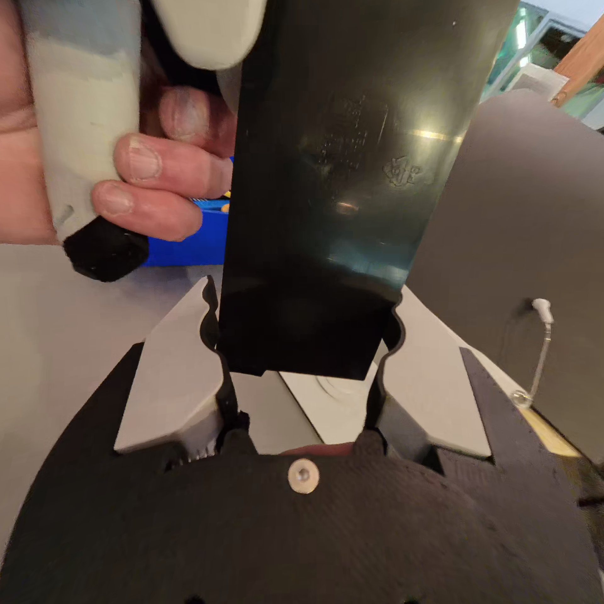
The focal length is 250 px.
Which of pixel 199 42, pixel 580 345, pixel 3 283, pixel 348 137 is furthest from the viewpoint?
pixel 3 283

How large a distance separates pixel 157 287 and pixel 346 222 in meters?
0.305

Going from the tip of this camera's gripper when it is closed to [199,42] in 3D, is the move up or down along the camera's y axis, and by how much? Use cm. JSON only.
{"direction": "up", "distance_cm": 4.6}

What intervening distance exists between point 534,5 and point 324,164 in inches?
173.57

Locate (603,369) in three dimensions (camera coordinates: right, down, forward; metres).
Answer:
(0.250, 0.056, 0.210)

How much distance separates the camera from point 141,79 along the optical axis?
0.335ft

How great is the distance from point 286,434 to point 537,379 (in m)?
0.230

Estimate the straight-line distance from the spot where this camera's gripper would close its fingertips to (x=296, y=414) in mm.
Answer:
206

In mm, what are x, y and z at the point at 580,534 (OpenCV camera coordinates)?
(51, 42, 46)

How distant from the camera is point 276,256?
0.099 meters

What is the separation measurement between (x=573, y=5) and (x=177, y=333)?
4385mm

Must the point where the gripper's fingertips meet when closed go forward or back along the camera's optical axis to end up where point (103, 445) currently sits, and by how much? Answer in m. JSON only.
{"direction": "back", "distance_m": 0.095}

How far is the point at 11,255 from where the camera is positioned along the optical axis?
0.265 m

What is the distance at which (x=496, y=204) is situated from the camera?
256 mm

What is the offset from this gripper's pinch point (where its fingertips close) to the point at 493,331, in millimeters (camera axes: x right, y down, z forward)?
(168, 41, 70)

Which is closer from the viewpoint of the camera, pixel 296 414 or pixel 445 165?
pixel 445 165

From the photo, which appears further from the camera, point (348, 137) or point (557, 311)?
point (557, 311)

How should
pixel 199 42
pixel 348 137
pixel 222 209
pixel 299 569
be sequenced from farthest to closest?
pixel 222 209 > pixel 348 137 > pixel 199 42 > pixel 299 569

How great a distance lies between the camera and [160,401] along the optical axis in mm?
68

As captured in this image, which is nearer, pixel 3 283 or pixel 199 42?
pixel 199 42

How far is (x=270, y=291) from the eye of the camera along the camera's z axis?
0.344 ft

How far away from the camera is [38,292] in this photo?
0.254 metres

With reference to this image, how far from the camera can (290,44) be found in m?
0.074

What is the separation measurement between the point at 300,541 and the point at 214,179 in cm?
12.4

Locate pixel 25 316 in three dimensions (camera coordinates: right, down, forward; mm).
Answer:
(-256, 14, 235)

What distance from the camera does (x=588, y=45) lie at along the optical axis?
156.0 centimetres

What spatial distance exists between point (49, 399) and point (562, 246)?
471 millimetres
